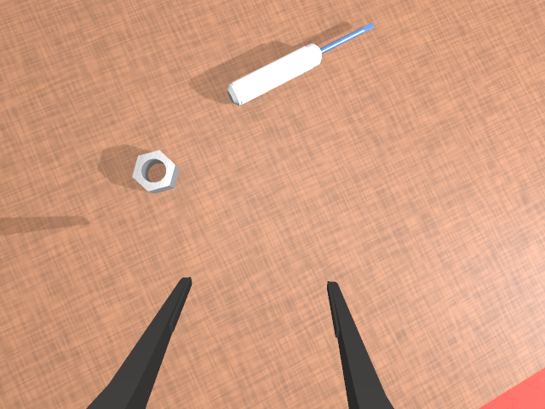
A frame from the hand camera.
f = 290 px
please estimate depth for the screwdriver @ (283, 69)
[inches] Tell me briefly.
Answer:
The screwdriver @ (283, 69) is at a depth of 8.2 inches.
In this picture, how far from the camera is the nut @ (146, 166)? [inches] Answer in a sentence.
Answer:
Along the camera's viewing axis, the nut @ (146, 166) is 8.0 inches out.
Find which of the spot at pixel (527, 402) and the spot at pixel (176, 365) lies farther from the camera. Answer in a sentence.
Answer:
Between the spot at pixel (527, 402) and the spot at pixel (176, 365), the object deeper in the scene is the spot at pixel (527, 402).
